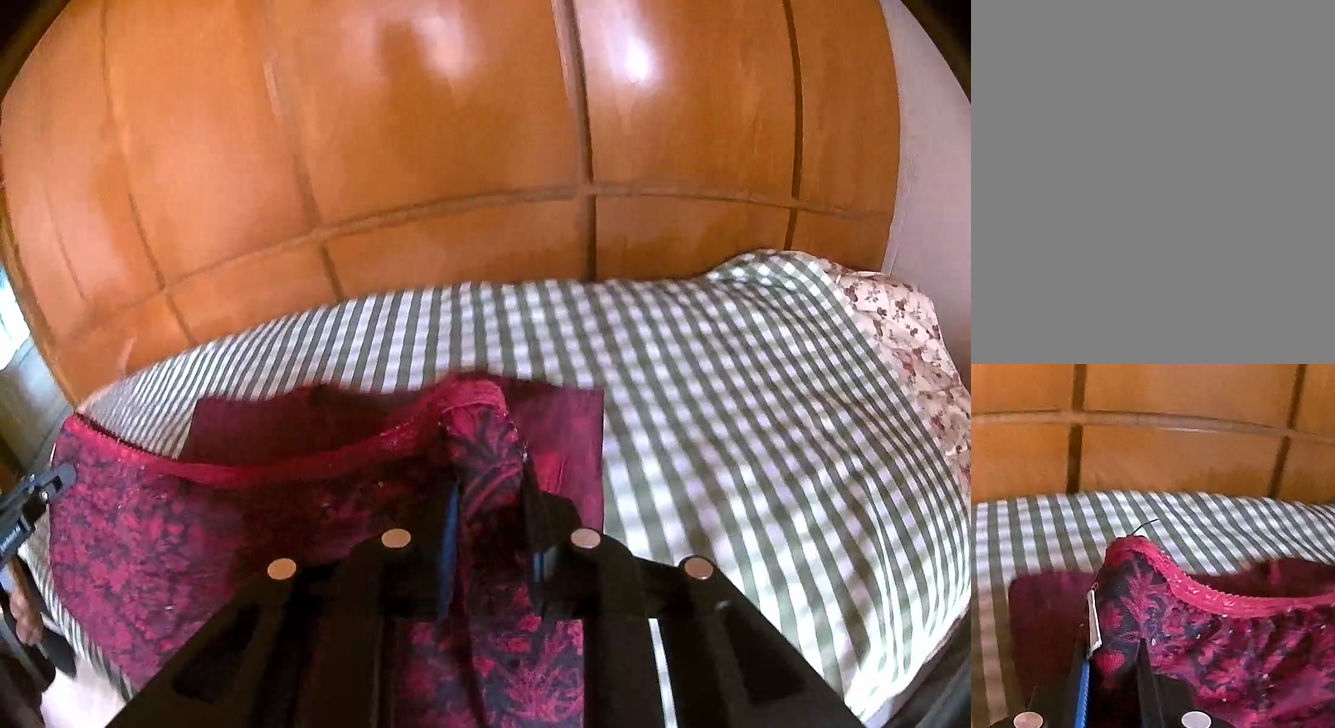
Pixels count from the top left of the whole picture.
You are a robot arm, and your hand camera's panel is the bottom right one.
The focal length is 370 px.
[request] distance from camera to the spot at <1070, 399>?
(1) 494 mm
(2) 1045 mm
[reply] 1
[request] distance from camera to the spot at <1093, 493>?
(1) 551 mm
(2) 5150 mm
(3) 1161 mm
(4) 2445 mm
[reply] 1
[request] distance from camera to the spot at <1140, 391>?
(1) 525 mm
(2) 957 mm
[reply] 1
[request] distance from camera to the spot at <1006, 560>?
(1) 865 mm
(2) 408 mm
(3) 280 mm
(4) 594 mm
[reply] 2
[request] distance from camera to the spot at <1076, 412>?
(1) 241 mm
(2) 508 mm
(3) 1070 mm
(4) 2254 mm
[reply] 2
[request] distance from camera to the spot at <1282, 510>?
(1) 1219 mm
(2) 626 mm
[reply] 2
